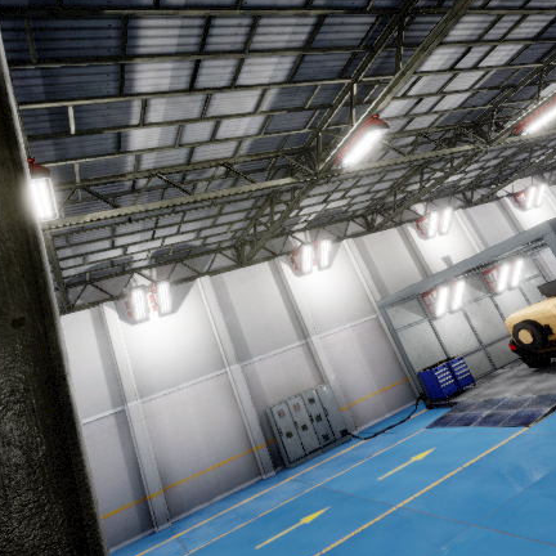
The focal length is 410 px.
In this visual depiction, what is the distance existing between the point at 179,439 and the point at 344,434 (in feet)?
20.9

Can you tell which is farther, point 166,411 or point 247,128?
point 166,411

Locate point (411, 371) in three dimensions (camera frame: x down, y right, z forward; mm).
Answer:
(3675, 5280, 18097)

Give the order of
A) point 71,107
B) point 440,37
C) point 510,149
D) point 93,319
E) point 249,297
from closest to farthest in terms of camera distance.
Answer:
point 71,107 → point 440,37 → point 93,319 → point 249,297 → point 510,149

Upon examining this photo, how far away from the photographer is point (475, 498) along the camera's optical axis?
895cm

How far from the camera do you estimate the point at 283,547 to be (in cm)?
973

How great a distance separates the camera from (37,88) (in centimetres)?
638

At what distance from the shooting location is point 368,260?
21.5 meters

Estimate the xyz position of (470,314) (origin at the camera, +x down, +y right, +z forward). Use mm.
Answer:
(1519, 8551, 20136)

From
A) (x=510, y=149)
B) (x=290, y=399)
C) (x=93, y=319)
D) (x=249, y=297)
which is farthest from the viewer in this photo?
(x=510, y=149)

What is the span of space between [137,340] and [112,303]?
176 cm

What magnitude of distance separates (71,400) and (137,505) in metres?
15.6

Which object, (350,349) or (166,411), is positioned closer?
(166,411)

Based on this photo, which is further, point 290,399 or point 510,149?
point 510,149

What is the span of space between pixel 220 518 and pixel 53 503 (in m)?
13.9

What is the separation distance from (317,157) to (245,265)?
306 inches

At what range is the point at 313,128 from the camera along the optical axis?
452 inches

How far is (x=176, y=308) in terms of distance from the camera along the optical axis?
17032 mm

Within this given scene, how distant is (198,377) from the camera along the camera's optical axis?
16510mm

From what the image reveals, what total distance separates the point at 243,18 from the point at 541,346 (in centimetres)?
1439

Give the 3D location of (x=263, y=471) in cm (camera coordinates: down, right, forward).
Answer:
(705, -67, 1620)

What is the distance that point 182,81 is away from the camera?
7668 mm

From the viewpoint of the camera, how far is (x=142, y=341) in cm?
1608
